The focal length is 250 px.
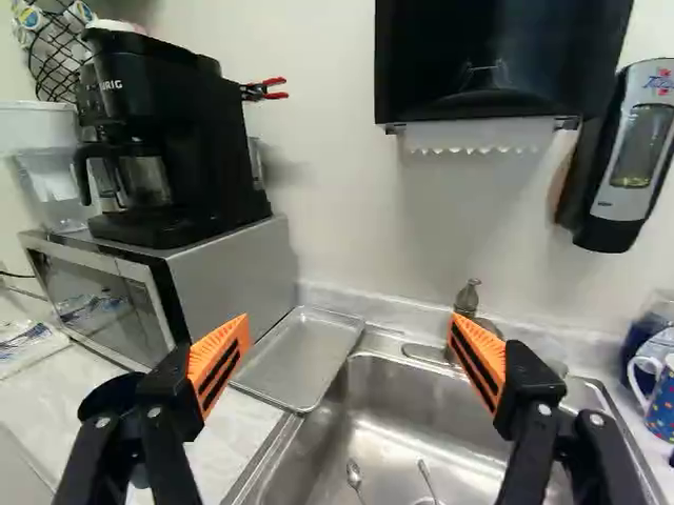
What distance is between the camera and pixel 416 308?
27.69 inches

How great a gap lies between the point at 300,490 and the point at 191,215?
55.7 centimetres

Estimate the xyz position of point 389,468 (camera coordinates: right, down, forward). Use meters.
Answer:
(0.102, 0.491, 0.592)

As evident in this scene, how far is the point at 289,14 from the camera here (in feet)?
1.866

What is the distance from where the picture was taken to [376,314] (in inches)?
29.58

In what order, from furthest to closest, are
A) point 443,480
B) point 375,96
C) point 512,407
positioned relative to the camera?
point 443,480 → point 375,96 → point 512,407

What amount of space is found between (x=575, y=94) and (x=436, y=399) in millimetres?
627

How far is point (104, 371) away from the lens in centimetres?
58.9

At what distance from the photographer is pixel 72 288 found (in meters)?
0.532

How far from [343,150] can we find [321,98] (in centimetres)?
13.3

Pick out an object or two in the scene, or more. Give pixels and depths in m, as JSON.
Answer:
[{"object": "sink", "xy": [390, 422], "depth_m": 0.662}, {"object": "tray", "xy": [300, 363], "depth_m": 0.622}]

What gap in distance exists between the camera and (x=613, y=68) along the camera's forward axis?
0.273 meters

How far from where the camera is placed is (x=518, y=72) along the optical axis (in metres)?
0.303

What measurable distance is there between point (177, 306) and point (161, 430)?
40.6cm

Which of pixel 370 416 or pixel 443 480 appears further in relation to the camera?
pixel 370 416

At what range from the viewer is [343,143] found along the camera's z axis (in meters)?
0.635

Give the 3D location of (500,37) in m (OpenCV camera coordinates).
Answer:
(0.186, -0.272, 0.294)

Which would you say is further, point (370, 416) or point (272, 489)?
point (370, 416)
